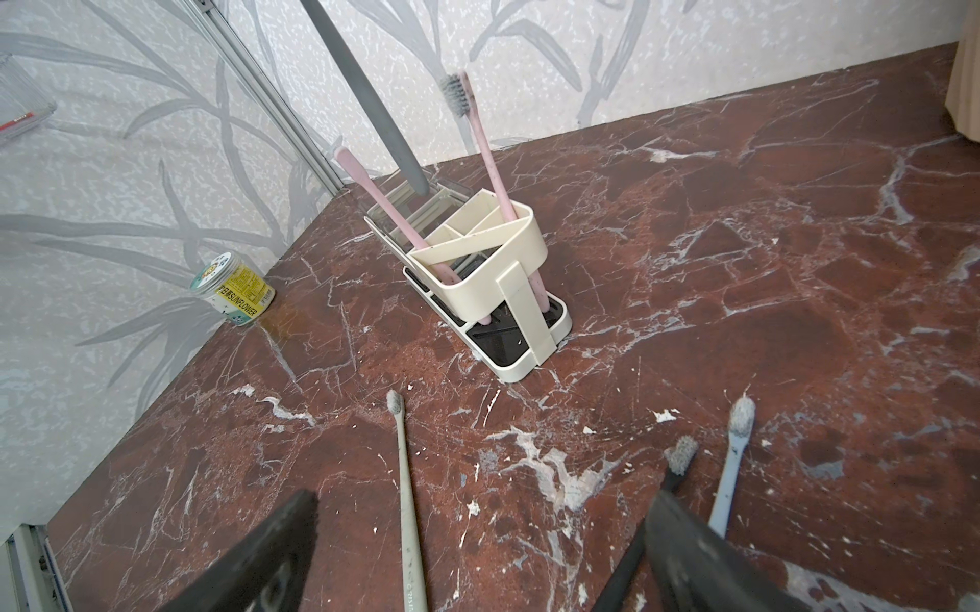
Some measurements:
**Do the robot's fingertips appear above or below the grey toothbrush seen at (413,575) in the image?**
The robot's fingertips appear above the grey toothbrush seen at (413,575) in the image.

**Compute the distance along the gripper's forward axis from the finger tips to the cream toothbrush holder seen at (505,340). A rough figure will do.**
20 cm or so.

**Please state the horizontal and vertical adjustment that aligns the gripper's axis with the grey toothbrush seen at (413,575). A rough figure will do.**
To center the grey toothbrush seen at (413,575) on the tool axis, the gripper moves 4 cm left and 16 cm down.

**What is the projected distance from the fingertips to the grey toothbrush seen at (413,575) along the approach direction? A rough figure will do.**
The grey toothbrush seen at (413,575): 7 cm.

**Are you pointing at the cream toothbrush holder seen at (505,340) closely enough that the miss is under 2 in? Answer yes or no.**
No.

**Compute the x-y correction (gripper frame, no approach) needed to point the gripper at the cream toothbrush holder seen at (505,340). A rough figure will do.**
The gripper should go 2 cm right and 7 cm down.

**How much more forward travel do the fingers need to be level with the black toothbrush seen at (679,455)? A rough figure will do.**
8 cm.

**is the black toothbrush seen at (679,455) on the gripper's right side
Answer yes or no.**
Yes.

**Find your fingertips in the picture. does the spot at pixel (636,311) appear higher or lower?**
The spot at pixel (636,311) is higher in the picture.

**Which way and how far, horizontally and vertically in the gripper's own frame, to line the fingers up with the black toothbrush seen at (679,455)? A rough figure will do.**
The sideways and vertical offset from the gripper's axis to the black toothbrush seen at (679,455) is 11 cm right and 7 cm down.

